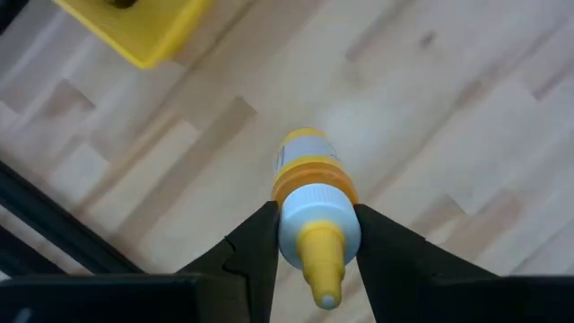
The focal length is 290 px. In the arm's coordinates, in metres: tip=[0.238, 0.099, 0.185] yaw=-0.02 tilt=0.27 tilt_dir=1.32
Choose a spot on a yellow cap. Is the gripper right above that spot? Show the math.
Yellow cap: pixel (321, 238)
Where the gripper would land: (316, 214)
Offset right in the picture ≈ -0.002 m
Offset up in the picture ≈ -0.001 m
Picture right, in the arm's axes = (cos(yaw), sin(yaw)) = (cos(-0.02), sin(-0.02)) = (1.000, -0.020)
Picture up, in the arm's axes = (-sin(yaw), cos(yaw)) = (0.020, 1.000)
Move = offset right × picture right + offset up × picture up = -0.002 × (1.000, -0.020) + (-0.001) × (0.020, 1.000) = (-0.002, -0.001) m
Target = tip + move = (0.238, 0.099) + (-0.002, -0.001) = (0.236, 0.098) m
Distance to move = √((-0.002)² + (-0.001)²) = 0.002 m
Lined up (within 0.02 m)? 0.002 < 0.02, so yes
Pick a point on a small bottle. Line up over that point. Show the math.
Small bottle: pixel (314, 189)
Where the gripper would land: (316, 214)
Offset right in the picture ≈ -0.002 m
Offset up in the picture ≈ 0.011 m
Picture right, in the arm's axes = (cos(yaw), sin(yaw)) = (cos(-0.02), sin(-0.02)) = (1.000, -0.020)
Picture up, in the arm's axes = (-sin(yaw), cos(yaw)) = (0.020, 1.000)
Move = offset right × picture right + offset up × picture up = -0.002 × (1.000, -0.020) + 0.011 × (0.020, 1.000) = (-0.002, 0.011) m
Target = tip + move = (0.238, 0.099) + (-0.002, 0.011) = (0.236, 0.110) m
Distance to move = √((-0.002)² + 0.011²) = 0.011 m
Already lined up (within 0.02 m)? 0.011 < 0.02, so yes
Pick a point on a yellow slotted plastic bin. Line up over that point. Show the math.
Yellow slotted plastic bin: pixel (146, 30)
Where the gripper would land: (316, 214)
Offset right in the picture ≈ -0.126 m
Offset up in the picture ≈ 0.126 m
Picture right, in the arm's axes = (cos(yaw), sin(yaw)) = (cos(-0.02), sin(-0.02)) = (1.000, -0.020)
Picture up, in the arm's axes = (-sin(yaw), cos(yaw)) = (0.020, 1.000)
Move = offset right × picture right + offset up × picture up = -0.126 × (1.000, -0.020) + 0.126 × (0.020, 1.000) = (-0.123, 0.129) m
Target = tip + move = (0.238, 0.099) + (-0.123, 0.129) = (0.115, 0.228) m
Distance to move = √((-0.123)² + 0.129²) = 0.178 m
Already lined up (within 0.02 m)? 0.178 ≥ 0.02, so no
